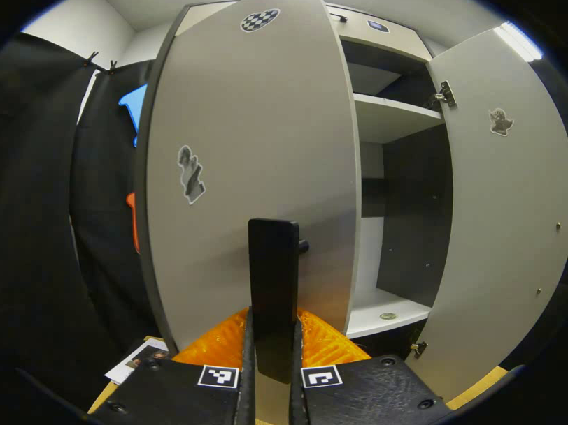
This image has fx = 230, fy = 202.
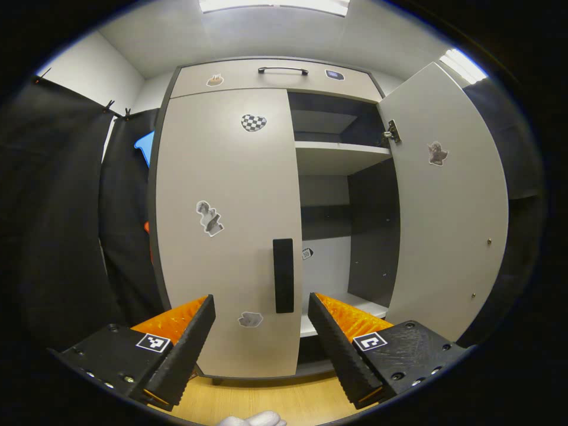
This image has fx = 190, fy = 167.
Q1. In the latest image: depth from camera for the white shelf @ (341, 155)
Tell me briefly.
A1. Close to 37.9 cm.

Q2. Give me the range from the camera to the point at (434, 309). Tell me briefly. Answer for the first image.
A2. 31.5 cm.

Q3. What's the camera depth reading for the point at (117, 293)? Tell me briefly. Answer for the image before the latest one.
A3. Somewhere near 60.2 cm.

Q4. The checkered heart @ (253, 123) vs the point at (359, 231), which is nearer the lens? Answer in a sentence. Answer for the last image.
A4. The nearer one is the checkered heart @ (253, 123).

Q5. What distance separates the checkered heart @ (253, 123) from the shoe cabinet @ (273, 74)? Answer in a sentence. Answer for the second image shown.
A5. The distance is about 17.3 cm.

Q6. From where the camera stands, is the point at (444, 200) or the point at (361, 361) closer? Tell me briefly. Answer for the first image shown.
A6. The point at (361, 361), it seems.

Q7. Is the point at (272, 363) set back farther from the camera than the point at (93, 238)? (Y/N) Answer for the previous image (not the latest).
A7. N

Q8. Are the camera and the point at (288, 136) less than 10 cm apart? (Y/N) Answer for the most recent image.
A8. N

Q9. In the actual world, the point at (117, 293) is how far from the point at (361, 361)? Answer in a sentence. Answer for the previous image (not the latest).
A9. I get 87.5 cm.

